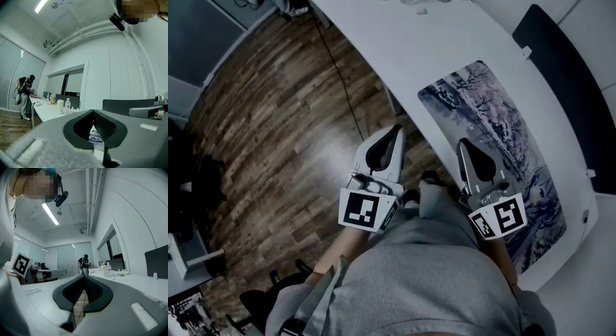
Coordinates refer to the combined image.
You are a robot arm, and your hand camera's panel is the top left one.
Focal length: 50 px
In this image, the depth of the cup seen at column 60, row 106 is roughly 64 cm.
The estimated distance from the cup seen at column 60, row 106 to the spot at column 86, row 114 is 68 cm.
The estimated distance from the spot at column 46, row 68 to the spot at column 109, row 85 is 277 cm.
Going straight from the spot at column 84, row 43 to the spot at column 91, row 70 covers 121 cm.
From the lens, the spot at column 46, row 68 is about 226 cm away.
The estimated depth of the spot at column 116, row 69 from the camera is 79 cm.
